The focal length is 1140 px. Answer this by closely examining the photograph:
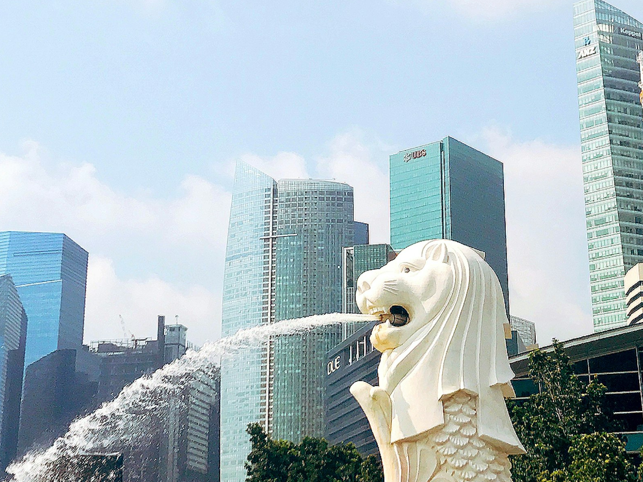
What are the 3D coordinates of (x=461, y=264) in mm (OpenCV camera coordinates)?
(2357, 413, 19000)

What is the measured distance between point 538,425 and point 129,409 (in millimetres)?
29381

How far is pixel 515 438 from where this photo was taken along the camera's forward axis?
1856 cm

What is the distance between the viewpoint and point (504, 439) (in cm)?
1815

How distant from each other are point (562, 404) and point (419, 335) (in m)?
25.6

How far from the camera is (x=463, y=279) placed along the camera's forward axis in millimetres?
18831

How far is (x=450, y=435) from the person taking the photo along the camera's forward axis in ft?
58.8

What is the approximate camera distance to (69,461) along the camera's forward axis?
3689 cm

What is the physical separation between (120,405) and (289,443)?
780 centimetres

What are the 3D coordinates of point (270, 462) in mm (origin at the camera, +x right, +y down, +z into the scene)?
(-1999, 8872, 45877)

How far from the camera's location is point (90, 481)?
1456 inches

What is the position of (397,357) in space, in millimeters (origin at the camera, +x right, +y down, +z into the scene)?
(1248, 1898, 18487)

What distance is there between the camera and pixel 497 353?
18732 millimetres

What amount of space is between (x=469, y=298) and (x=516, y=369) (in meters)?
41.3

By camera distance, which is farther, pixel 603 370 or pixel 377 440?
pixel 603 370

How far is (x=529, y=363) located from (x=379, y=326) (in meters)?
27.6

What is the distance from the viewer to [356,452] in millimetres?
47611

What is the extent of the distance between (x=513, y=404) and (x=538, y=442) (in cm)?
502

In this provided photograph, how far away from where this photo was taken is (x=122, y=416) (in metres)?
63.2
